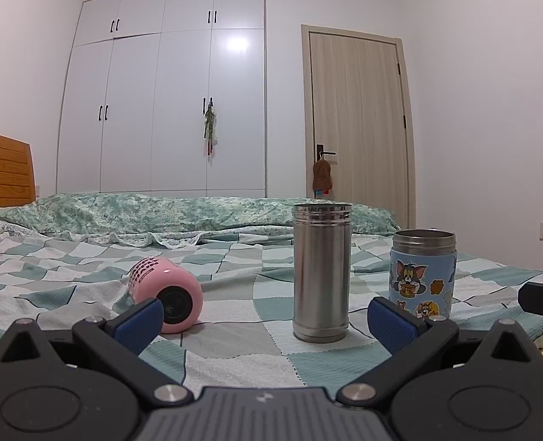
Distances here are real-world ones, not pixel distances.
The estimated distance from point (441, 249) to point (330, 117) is 230 centimetres.
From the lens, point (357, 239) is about 111 centimetres away.
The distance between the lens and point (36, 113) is 188 centimetres.
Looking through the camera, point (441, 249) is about 32 centimetres away.
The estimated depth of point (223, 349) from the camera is 31 centimetres.
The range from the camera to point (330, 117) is 244 centimetres.
